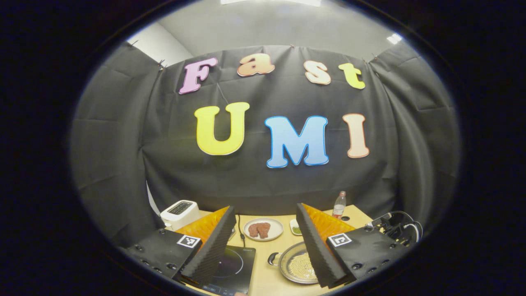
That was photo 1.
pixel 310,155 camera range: 74.9 cm.
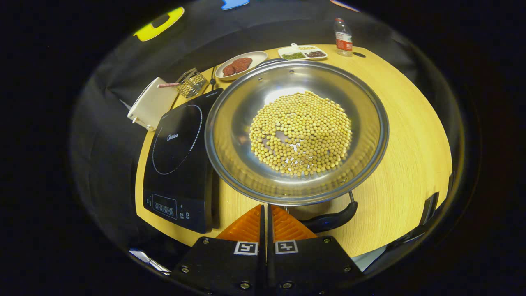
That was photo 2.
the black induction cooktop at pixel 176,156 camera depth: 24.7 cm.
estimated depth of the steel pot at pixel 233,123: 22.5 cm.
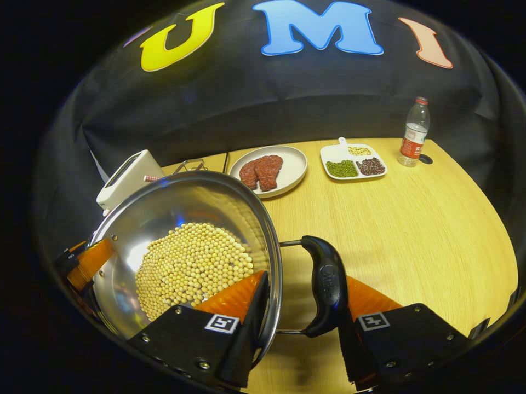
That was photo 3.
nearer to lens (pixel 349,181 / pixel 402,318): Pixel 402,318.
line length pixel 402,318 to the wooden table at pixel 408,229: 29.2 cm.
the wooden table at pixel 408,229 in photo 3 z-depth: 24.3 cm.
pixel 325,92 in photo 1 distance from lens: 71.6 cm.
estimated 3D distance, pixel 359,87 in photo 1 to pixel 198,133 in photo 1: 123.2 cm.
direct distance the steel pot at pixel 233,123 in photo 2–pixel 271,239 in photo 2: 20.6 cm.
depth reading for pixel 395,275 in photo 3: 19.8 cm.
